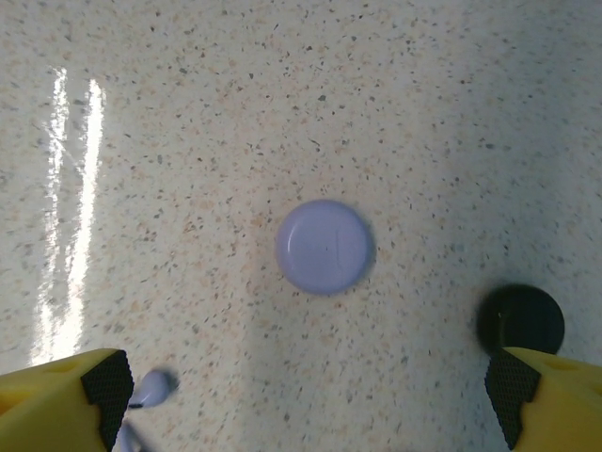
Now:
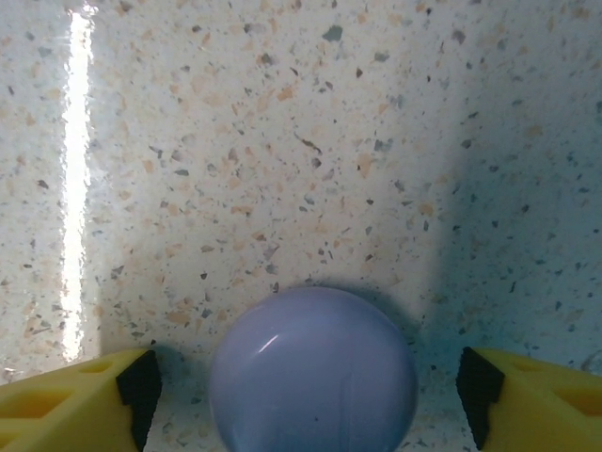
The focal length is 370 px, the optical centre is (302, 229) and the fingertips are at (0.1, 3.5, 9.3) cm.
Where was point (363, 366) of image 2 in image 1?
[344, 226]
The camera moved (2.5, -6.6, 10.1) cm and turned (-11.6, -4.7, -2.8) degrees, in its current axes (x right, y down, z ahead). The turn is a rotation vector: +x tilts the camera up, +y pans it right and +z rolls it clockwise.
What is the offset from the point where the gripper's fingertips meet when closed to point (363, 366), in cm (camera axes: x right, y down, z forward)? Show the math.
In image 1: (344, 226)
Lens distortion: small
Corrected for the turn = (344, 226) rotated by (11.6, 4.7, 2.8) degrees = (378, 152)
Disparity in y = 152 - 366 = -214 px
Pixels from centre = 152 - 229 = -77 px
Depth = (focal length * move down - pixels from centre * move ahead) / disparity = (370 * (-6.6) - (-77) * 10.1) / (-214) = (-2442 - (-777.7)) / (-214) = -1664.3 / (-214) = 7.8 cm
Right of the camera = (x - centre x) * depth / focal length = (363 - 302) * 7.8 / 370 = 1.3 cm
Down from the camera = (y - centre y) * depth / focal length = (366 - 229) * 7.8 / 370 = 2.9 cm
From the fingertips = (right, down, depth) - fingertips = (1.3, 2.9, 7.8) - (0.1, 3.5, 9.3) = (1.2, -0.6, -1.5) cm
Between the fingers? maybe
